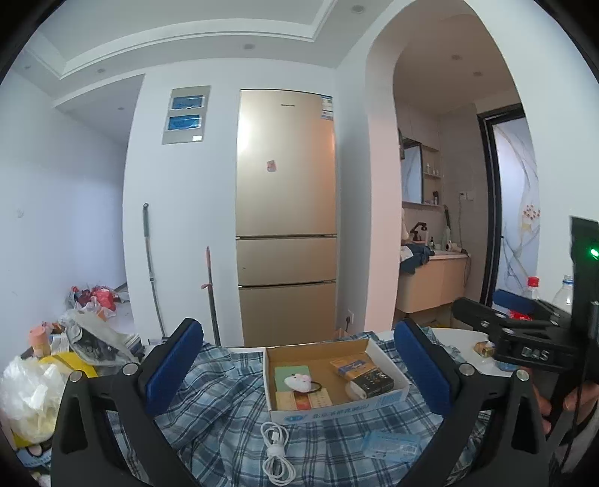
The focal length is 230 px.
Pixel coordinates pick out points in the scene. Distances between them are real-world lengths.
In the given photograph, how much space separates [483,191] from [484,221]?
0.273 m

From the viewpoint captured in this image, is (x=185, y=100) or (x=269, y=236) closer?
(x=269, y=236)

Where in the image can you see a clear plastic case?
(389, 444)

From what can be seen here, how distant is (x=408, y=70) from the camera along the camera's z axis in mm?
1247

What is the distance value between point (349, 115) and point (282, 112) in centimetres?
69.1

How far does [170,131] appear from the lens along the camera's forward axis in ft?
4.436

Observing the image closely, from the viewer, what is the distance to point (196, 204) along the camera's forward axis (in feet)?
4.887

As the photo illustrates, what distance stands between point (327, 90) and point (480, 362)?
207.4cm

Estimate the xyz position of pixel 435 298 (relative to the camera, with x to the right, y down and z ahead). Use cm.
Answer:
(106.4, 35.2, 154.3)

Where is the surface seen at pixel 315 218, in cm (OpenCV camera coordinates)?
(8.5, -17.8, 117.4)

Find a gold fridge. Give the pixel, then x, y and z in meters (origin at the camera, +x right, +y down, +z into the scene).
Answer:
(286, 217), at (-0.062, -0.174, 1.140)

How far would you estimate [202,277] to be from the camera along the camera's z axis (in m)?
1.562

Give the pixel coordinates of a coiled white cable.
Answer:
(275, 449)

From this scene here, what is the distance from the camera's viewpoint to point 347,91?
1.444 metres

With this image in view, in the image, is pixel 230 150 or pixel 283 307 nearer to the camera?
pixel 283 307

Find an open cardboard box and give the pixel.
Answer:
[389,374]

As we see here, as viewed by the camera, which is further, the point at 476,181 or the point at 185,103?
the point at 476,181

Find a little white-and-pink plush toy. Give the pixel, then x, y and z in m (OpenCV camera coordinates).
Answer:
[298,381], at (-0.002, 0.210, 0.333)

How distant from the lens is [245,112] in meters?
1.015

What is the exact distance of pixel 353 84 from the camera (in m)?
1.336

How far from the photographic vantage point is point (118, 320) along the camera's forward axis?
1939 mm

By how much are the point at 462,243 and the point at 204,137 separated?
2404mm

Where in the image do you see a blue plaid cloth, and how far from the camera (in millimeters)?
(224, 404), 296 millimeters
